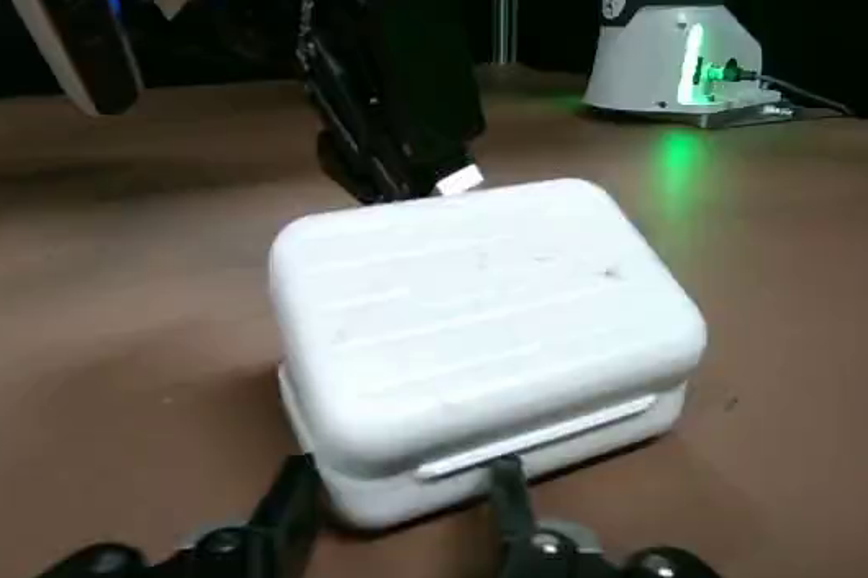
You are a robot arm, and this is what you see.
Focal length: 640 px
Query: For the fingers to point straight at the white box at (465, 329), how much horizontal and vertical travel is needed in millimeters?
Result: 15 millimetres to the right, 38 millimetres up
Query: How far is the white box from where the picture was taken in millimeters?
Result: ~155 millimetres
